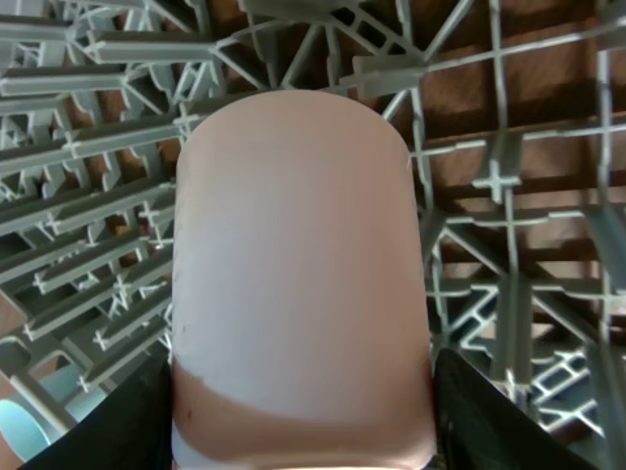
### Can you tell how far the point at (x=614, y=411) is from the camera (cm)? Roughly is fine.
About 17 cm from the camera.

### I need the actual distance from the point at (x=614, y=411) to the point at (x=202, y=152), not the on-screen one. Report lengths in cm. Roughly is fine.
Estimated: 18 cm.

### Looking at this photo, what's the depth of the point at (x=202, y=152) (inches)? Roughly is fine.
Approximately 4 in.

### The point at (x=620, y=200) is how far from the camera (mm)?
It's roughly 183 mm from the lens.

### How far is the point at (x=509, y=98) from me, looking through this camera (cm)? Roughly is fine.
I'd estimate 19 cm.

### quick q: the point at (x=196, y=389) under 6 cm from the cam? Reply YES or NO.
NO.

